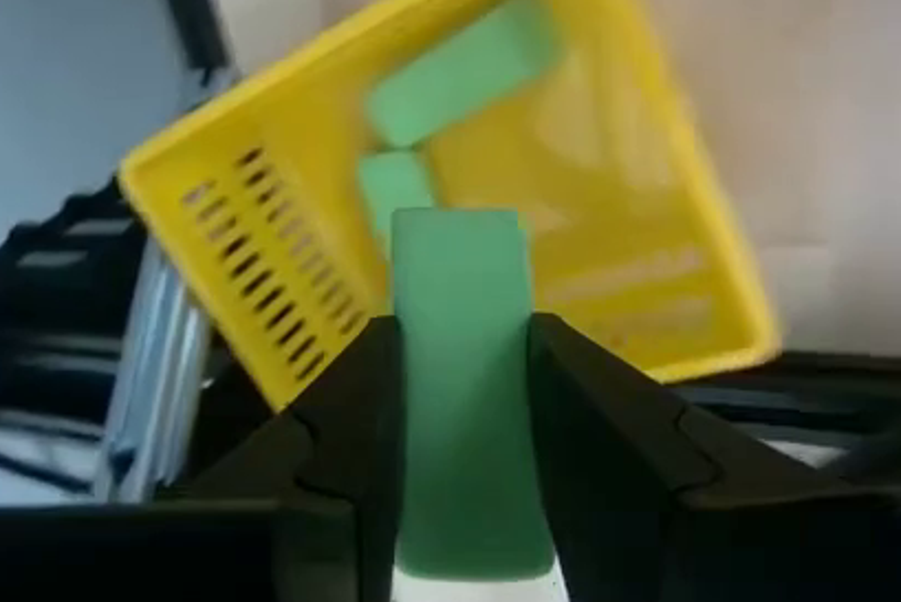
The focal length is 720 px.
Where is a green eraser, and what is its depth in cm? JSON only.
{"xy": [496, 54], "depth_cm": 20.0}
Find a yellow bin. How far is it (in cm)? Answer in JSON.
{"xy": [576, 153], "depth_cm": 21.5}
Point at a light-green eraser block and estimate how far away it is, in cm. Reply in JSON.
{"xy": [395, 181], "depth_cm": 23.2}
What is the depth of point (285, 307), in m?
0.25
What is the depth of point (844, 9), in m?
0.17
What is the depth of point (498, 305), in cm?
10.1
